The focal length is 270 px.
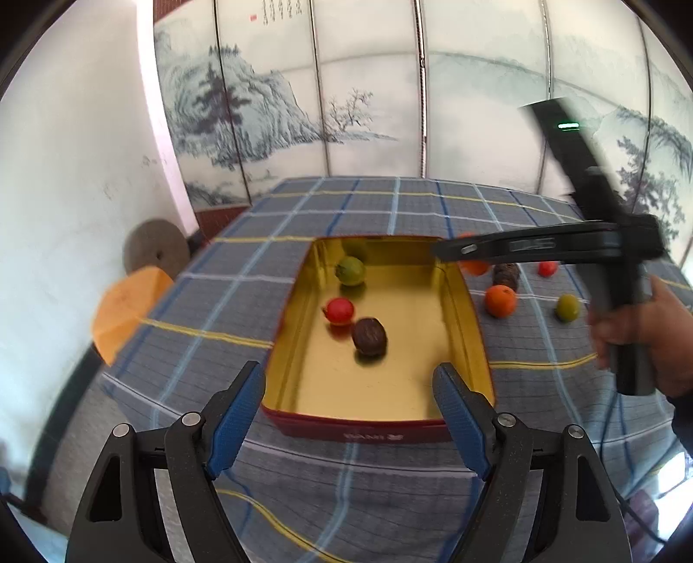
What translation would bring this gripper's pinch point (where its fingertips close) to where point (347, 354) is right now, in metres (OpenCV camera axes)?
(0.001, 0.025, 0.130)

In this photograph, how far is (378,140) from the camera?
952 millimetres

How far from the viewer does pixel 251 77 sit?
90.0 cm

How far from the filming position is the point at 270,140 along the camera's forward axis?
1.14 metres

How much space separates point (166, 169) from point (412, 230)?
168.6 cm

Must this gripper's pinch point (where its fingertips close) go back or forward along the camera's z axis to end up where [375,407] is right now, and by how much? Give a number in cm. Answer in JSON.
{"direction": "forward", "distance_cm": 8.4}

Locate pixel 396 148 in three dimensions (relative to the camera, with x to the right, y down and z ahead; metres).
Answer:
(0.197, -0.577, 0.932)

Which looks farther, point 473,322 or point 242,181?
point 242,181

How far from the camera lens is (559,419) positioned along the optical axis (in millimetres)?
170

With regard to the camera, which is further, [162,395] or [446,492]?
[162,395]

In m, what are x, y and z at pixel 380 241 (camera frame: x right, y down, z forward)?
(0.042, -0.067, 0.333)

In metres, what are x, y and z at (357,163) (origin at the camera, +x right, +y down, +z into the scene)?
(0.043, -0.578, 1.077)

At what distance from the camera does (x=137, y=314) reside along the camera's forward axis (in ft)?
1.89

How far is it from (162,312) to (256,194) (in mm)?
1211

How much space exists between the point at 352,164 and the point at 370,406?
111.5 cm

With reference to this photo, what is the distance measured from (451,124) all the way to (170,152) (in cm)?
157.0

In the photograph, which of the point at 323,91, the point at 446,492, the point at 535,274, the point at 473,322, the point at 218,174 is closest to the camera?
the point at 446,492

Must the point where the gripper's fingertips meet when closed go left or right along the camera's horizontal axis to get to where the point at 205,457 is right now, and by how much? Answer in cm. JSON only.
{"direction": "left", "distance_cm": 4.1}

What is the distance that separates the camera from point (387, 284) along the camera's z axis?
334mm

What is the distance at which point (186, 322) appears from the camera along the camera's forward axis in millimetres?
310

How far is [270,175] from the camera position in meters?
1.27

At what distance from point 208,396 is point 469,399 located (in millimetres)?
243

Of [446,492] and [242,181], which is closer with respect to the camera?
[446,492]

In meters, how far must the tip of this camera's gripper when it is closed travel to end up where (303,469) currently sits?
0.12

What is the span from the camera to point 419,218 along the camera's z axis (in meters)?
0.47

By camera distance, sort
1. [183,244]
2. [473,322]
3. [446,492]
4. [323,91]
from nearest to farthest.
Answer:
[446,492], [473,322], [323,91], [183,244]

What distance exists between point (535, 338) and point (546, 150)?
0.93 meters
